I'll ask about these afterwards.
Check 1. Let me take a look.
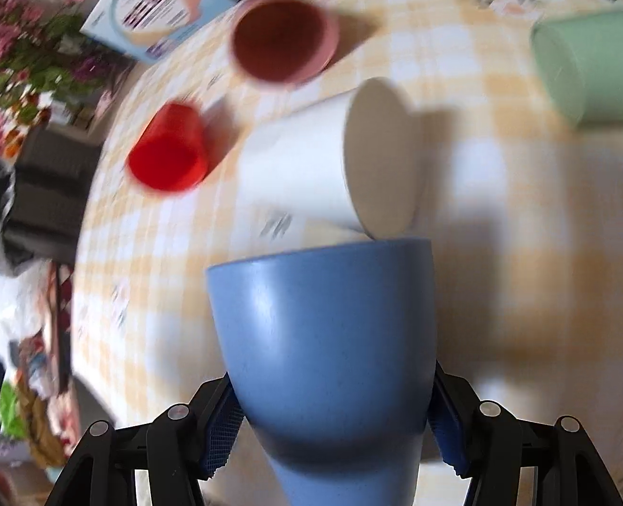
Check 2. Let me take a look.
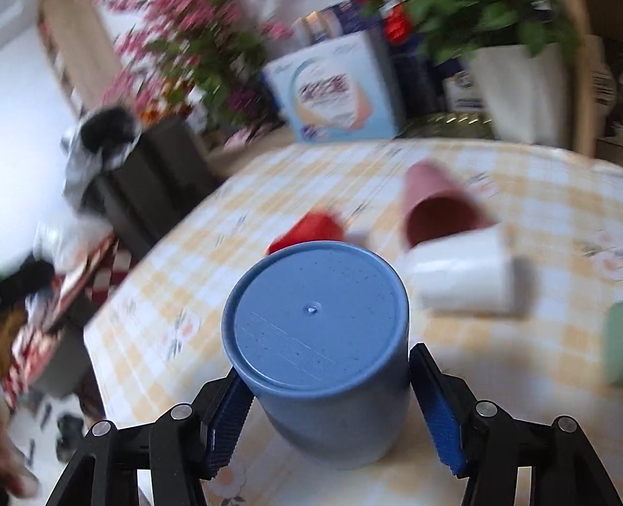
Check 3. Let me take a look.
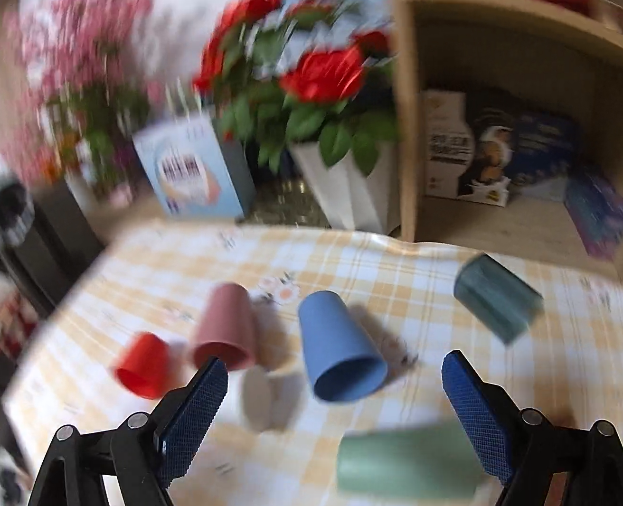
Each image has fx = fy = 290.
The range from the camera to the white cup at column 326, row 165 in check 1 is 3.7 in.
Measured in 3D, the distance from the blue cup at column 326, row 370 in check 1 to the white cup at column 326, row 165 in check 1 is 2.5 in.
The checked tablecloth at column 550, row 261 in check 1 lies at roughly 3.8 in from the camera.
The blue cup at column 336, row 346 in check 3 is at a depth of 9.6 in.
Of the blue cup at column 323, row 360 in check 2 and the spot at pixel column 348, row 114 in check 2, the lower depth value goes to the blue cup at column 323, row 360 in check 2.
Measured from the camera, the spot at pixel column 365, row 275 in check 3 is 15.4 in away.
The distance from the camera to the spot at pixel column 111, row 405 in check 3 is 11.6 in.
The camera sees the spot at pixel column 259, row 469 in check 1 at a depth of 5.8 in.
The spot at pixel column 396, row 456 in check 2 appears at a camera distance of 5.6 in.
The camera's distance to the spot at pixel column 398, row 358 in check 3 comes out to 11.4 in.
